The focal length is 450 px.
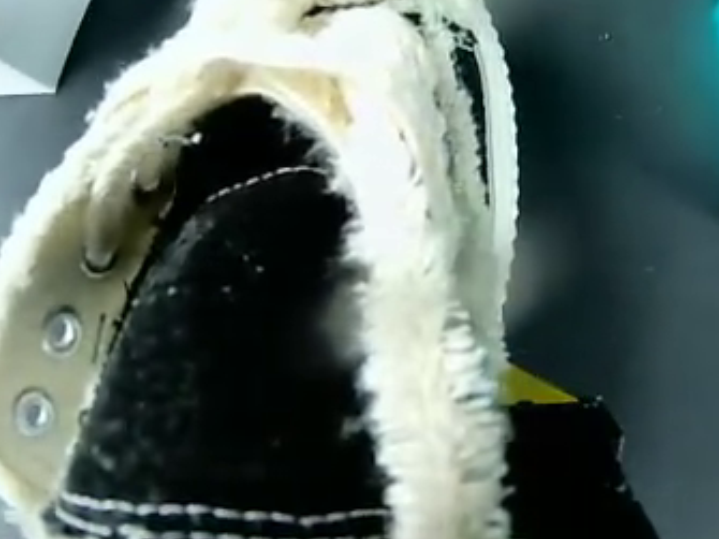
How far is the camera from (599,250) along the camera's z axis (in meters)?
0.17

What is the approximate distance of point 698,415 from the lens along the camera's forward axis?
15.5cm

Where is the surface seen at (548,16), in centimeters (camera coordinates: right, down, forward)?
(8.3, -11.6, 17.0)

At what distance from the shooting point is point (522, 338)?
17.2cm

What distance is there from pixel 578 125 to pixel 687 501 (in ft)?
0.62

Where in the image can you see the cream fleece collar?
(423,331)

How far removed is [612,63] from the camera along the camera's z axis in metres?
0.16

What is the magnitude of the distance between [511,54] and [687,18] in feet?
0.33

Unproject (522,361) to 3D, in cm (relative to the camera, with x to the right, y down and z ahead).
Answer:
(6.4, 3.9, 17.2)

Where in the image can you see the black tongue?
[245,331]

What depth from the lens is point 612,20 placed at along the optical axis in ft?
0.54

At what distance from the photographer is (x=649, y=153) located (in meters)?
0.16

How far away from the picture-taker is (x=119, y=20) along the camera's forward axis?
0.22 m

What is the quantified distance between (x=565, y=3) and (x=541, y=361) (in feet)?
0.54

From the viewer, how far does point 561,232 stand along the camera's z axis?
169 mm

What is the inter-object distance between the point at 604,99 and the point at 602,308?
0.302ft
